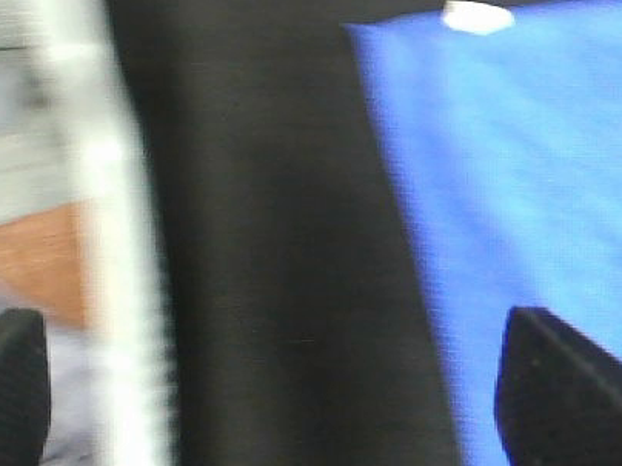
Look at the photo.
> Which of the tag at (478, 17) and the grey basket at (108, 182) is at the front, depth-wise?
grey basket
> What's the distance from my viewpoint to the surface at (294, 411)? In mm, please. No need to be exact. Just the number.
400
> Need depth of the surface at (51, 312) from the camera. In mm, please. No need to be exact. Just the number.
356
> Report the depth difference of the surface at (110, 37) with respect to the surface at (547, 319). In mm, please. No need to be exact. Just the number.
304
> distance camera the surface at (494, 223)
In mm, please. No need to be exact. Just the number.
421
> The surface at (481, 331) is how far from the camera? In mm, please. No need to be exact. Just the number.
413
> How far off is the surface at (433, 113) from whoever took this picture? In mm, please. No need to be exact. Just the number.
428
